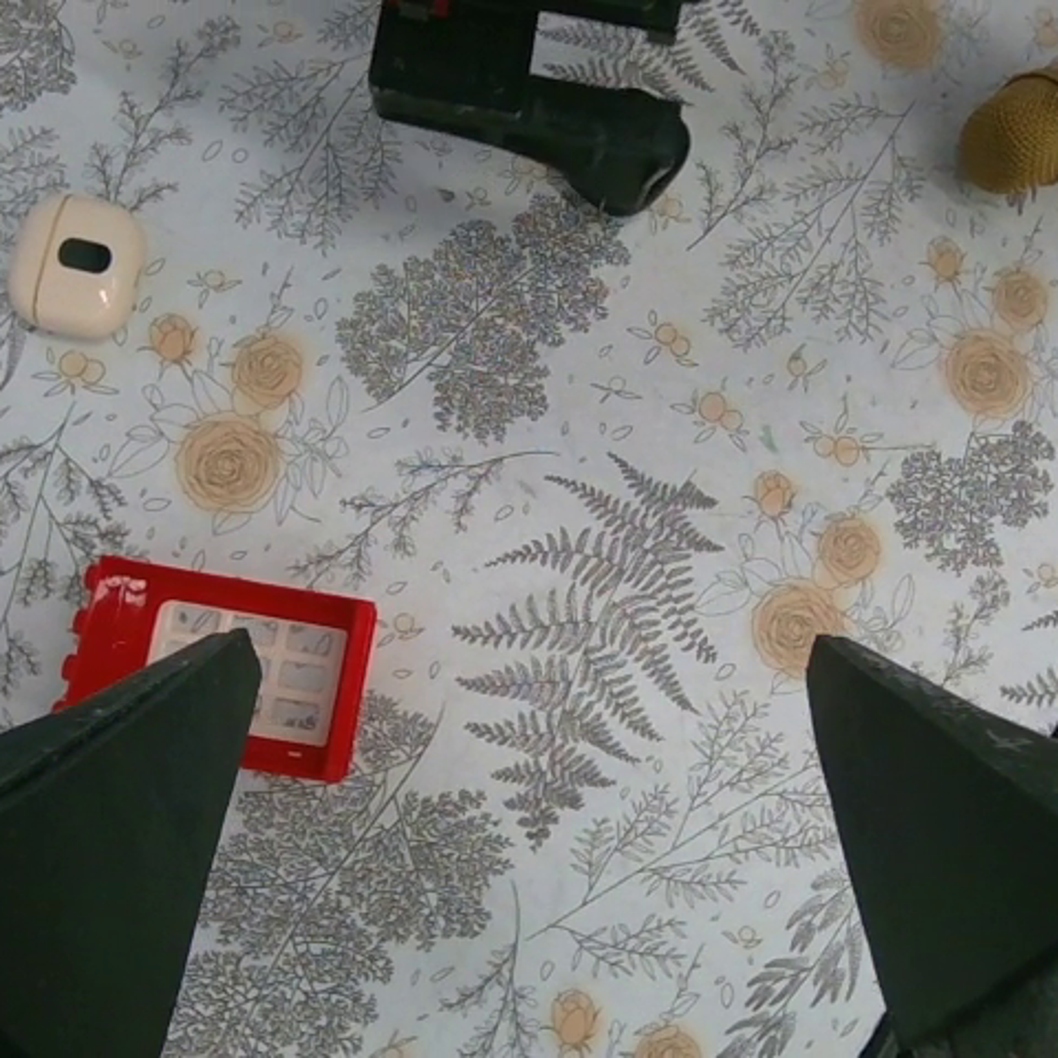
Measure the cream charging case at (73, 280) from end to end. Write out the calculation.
Real size ≈ 5.3 cm
Edge pixels: (60, 333), (94, 198)
Apparent size = √((94 − 60)² + (333 − 198)²) = 139 px
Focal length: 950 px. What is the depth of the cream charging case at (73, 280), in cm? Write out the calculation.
Distance from the camera = focal length × real size ÷ apparent size = 950 × 5.3 ÷ 139 = 36.2 cm
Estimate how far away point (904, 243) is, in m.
0.425
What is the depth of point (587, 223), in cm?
40.6
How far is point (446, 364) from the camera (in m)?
0.388
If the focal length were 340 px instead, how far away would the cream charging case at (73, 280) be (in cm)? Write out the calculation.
Distance from the camera = focal length × real size ÷ apparent size = 340 × 5.3 ÷ 139 = 13.0 cm
